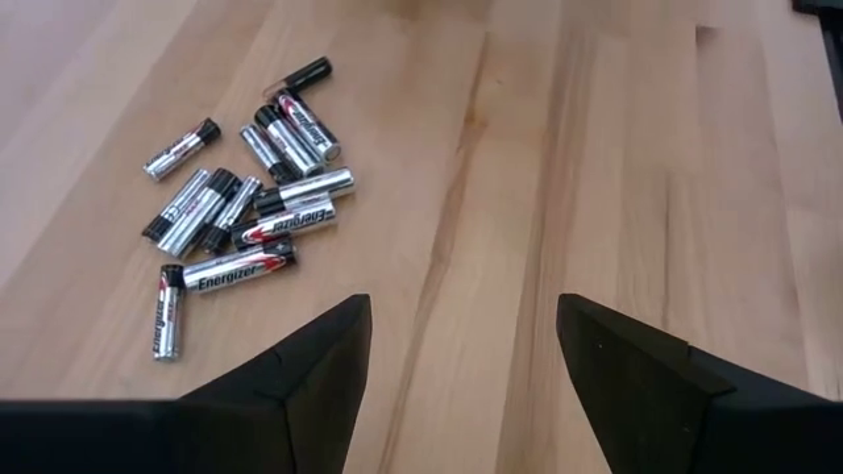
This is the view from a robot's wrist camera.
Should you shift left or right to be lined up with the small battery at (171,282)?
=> left
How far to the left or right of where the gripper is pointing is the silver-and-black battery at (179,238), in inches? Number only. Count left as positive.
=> 5.0
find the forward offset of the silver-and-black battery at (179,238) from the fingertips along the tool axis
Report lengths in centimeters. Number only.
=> 9.2
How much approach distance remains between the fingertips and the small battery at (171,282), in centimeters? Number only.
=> 8.0
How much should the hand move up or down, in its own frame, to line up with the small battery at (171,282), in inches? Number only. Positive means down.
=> 1.1
